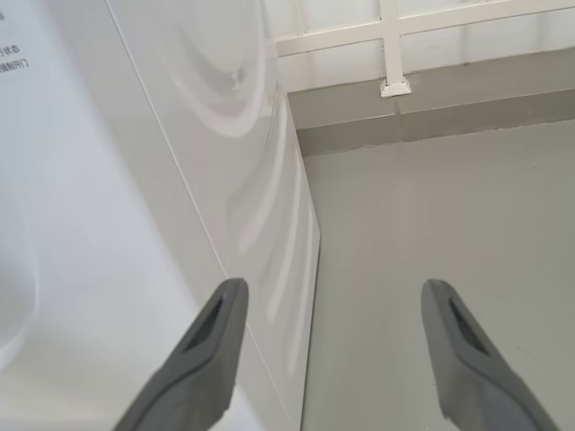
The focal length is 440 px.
Can you measure pixel (308, 106) to pixel (467, 164), in inches?
Answer:
About 16.6 inches
Is pixel (270, 426) at less than 7 inches from the camera? Yes or no?
Answer:
No
Is it pixel (181, 428) or pixel (308, 106) that's farther from the camera?
Answer:
Pixel (308, 106)
By how much does the camera's distance to pixel (187, 169) exceed its distance to pixel (16, 23), in inches?
Answer:
About 4.1 inches
